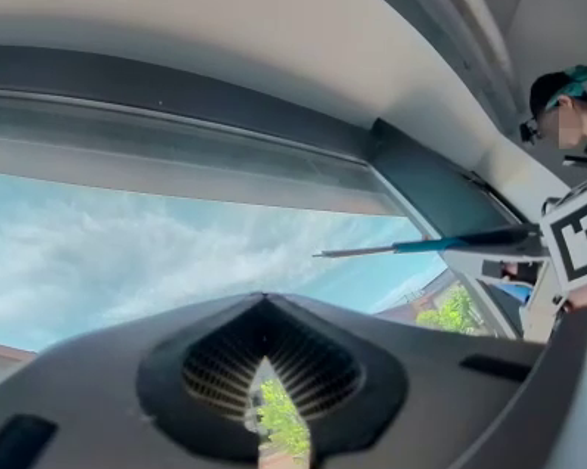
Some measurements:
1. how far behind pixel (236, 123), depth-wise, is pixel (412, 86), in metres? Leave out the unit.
0.119
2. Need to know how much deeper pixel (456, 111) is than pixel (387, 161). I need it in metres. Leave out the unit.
0.090
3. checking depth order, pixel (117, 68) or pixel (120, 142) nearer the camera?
pixel (117, 68)
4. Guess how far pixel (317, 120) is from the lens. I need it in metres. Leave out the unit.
0.463
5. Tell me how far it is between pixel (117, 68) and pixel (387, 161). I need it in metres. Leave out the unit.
0.619
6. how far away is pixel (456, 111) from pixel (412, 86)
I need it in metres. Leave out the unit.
0.290
